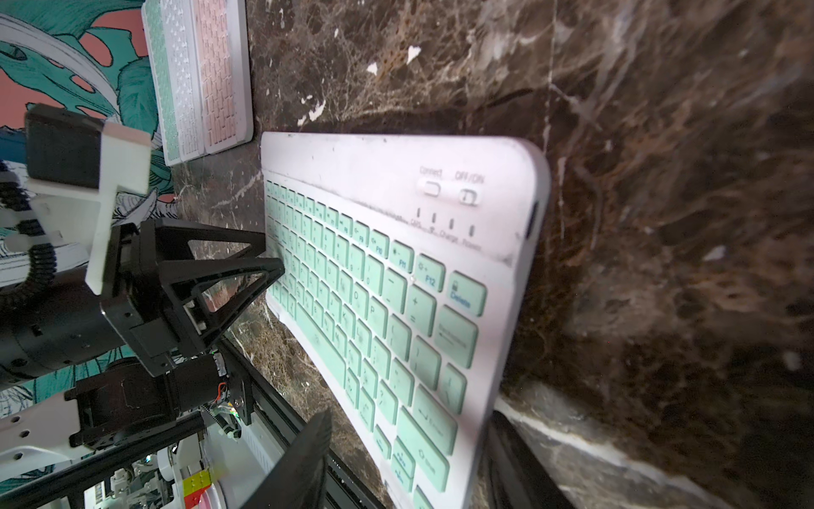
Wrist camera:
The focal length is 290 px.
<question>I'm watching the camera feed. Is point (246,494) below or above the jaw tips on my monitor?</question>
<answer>below</answer>
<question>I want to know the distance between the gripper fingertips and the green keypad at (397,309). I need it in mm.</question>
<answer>42</answer>
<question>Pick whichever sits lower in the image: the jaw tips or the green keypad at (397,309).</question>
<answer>the jaw tips</answer>
